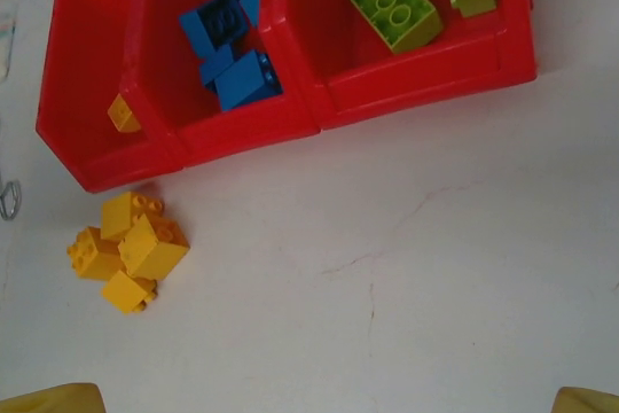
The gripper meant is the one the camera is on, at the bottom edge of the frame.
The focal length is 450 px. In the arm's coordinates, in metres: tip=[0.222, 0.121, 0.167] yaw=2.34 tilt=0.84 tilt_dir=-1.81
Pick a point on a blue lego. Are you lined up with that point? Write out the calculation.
Blue lego: pixel (250, 80)
Where the gripper would land, going straight down: (486, 371)
Gap right in the image ≈ -0.134 m
Gap up in the image ≈ 0.187 m
Image right, in the arm's axes = (cos(yaw), sin(yaw)) = (cos(2.34), sin(2.34)) = (-0.696, 0.718)
Image up, in the arm's axes = (-sin(yaw), cos(yaw)) = (-0.718, -0.696)
Move = gap right × image right + gap up × image up = -0.134 × (-0.696, 0.718) + 0.187 × (-0.718, -0.696) = (-0.041, -0.226) m
Target = tip + move = (0.222, 0.121) + (-0.041, -0.226) = (0.181, -0.105) m
Length of the move = √((-0.041)² + (-0.226)²) = 0.230 m
Lined up (within 0.02 m)? 0.230 ≥ 0.02, so no
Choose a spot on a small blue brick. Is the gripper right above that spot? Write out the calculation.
Small blue brick: pixel (250, 0)
Where the gripper would land, going straight down: (486, 371)
Gap right in the image ≈ -0.136 m
Gap up in the image ≈ 0.250 m
Image right, in the arm's axes = (cos(yaw), sin(yaw)) = (cos(2.34), sin(2.34)) = (-0.696, 0.718)
Image up, in the arm's axes = (-sin(yaw), cos(yaw)) = (-0.718, -0.696)
Move = gap right × image right + gap up × image up = -0.136 × (-0.696, 0.718) + 0.250 × (-0.718, -0.696) = (-0.085, -0.272) m
Target = tip + move = (0.222, 0.121) + (-0.085, -0.272) = (0.137, -0.151) m
Length of the move = √((-0.085)² + (-0.272)²) = 0.285 m
Lined up (within 0.02 m)? 0.285 ≥ 0.02, so no
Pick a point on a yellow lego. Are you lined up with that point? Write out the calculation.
Yellow lego: pixel (95, 257)
Where the gripper would land, going straight down: (486, 371)
Gap right in the image ≈ -0.288 m
Gap up in the image ≈ 0.079 m
Image right, in the arm's axes = (cos(yaw), sin(yaw)) = (cos(2.34), sin(2.34)) = (-0.696, 0.718)
Image up, in the arm's axes = (-sin(yaw), cos(yaw)) = (-0.718, -0.696)
Move = gap right × image right + gap up × image up = -0.288 × (-0.696, 0.718) + 0.079 × (-0.718, -0.696) = (0.144, -0.262) m
Target = tip + move = (0.222, 0.121) + (0.144, -0.262) = (0.366, -0.141) m
Length of the move = √(0.144² + (-0.262)²) = 0.299 m
Lined up (within 0.02 m)? 0.299 ≥ 0.02, so no
